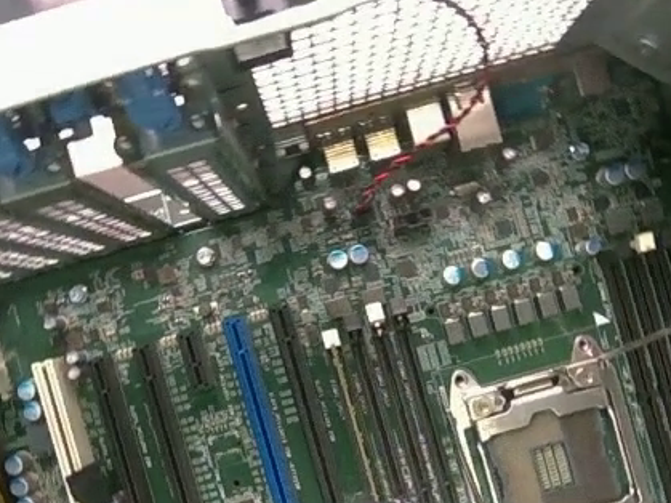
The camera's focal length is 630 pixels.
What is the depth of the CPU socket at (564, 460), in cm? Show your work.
Real size ~ 7.5 cm
Opposite edges: (471, 486), (637, 441)
Size in pixels = sqrt((637 - 471)**2 + (486 - 441)**2) = 172 px
Depth = focal length * real size / size in pixels = 630 * 7.5 / 172 = 27.5 cm
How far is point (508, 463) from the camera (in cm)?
27.3
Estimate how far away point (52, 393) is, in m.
0.263
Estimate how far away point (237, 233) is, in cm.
27.7
